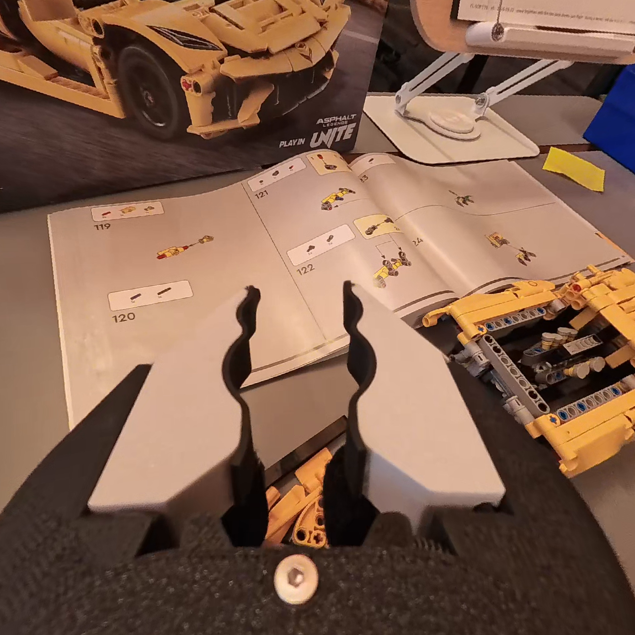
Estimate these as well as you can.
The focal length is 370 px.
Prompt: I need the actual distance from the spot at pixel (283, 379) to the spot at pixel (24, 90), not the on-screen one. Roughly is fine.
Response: About 25 centimeters, straight-line.

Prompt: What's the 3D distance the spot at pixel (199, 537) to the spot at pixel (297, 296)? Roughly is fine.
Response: Roughly 22 centimeters.

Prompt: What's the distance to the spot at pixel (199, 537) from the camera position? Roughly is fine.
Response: Maybe 6 centimeters.

